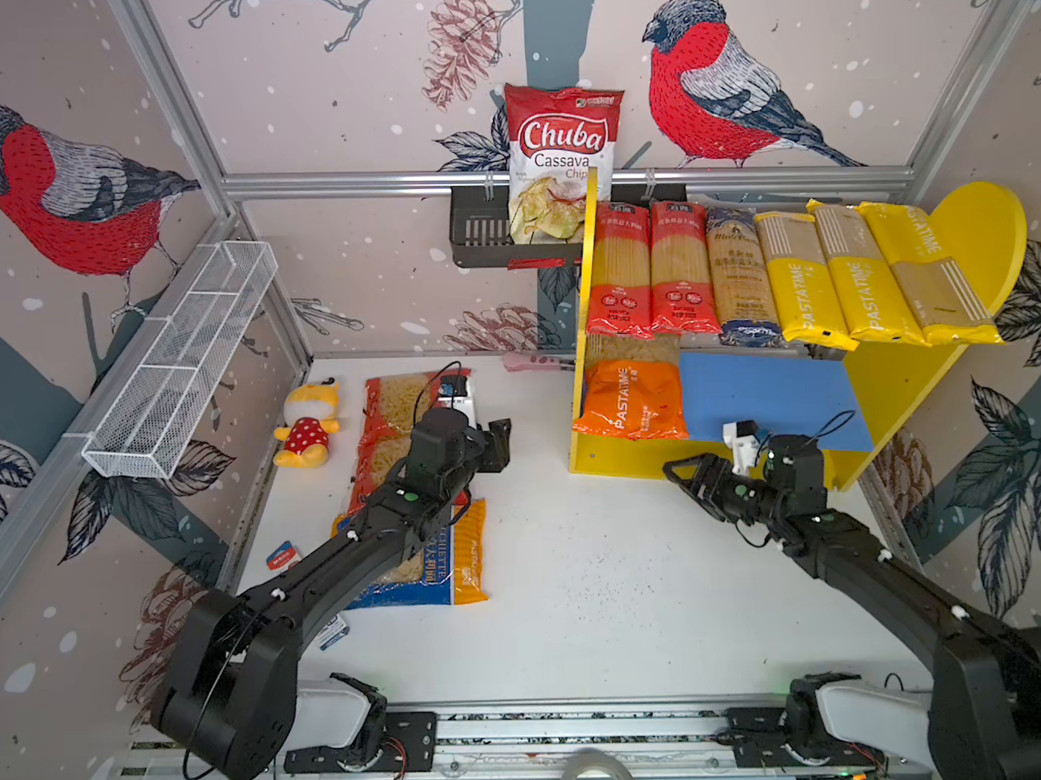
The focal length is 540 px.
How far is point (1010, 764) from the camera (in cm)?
40.9
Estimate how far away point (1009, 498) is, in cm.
77.5
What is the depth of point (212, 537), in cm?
94.9
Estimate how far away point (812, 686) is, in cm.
65.7
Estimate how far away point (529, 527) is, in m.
0.966
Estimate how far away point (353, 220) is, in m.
1.027
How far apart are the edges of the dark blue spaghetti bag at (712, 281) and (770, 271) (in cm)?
8.5
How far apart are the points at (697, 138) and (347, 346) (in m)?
0.855
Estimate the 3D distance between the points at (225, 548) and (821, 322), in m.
1.032
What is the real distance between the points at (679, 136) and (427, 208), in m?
0.463
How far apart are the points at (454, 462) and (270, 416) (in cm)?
67.8
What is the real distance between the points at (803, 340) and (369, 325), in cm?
90.3
